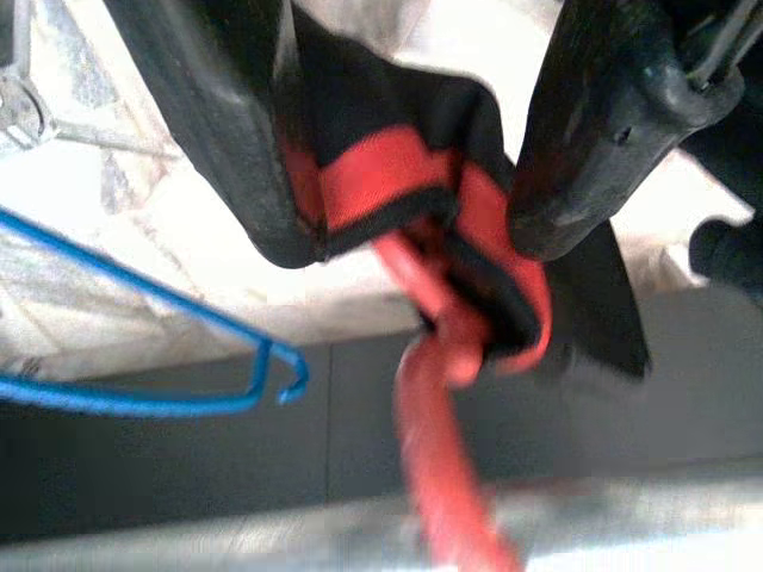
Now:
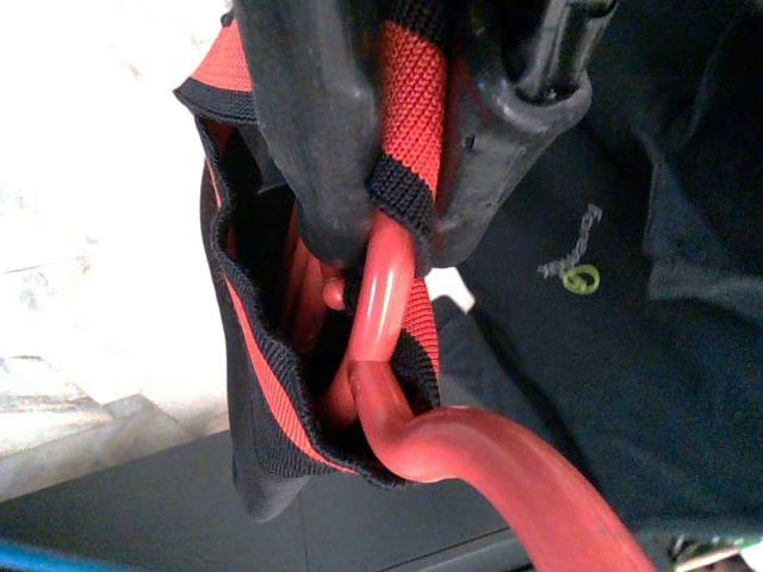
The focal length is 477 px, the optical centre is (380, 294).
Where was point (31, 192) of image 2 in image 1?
[98, 76]
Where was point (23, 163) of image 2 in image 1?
[95, 45]
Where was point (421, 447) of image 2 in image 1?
moved
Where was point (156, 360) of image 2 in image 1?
[185, 276]
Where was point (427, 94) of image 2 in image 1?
moved
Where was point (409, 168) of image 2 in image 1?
moved
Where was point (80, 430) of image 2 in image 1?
[102, 336]
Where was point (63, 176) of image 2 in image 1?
[130, 65]
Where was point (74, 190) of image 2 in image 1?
[137, 81]
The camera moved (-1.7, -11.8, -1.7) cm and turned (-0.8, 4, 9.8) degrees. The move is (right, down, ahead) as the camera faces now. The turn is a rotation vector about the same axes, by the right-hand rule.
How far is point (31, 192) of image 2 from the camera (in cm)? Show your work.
In image 1: (98, 76)
Lens distortion: small
With the camera's turn undone = (98, 76) rotated by (0.8, -4, -9.8) degrees = (13, 114)
Shift in y = 114 − 192 = -78 px
Pixels from centre = 114 − 294 = -180 px
Depth = (focal length × move down − pixels from centre × move ahead) / shift = (477 × (-11.8) − (-180) × (-1.7)) / (-78) = (-5628.6 − 306) / (-78) = -5934.6 / (-78) = 76.1 cm
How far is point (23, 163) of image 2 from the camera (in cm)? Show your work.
In image 1: (95, 45)
Lens distortion: small
With the camera's turn undone = (95, 45) rotated by (0.8, -4, -9.8) degrees = (4, 82)
Shift in y = 82 − 163 = -81 px
Pixels from centre = 82 − 294 = -212 px
Depth = (focal length × move down − pixels from centre × move ahead) / shift = (477 × (-11.8) − (-212) × (-1.7)) / (-81) = (-5628.6 − 360.4) / (-81) = -5989 / (-81) = 73.9 cm
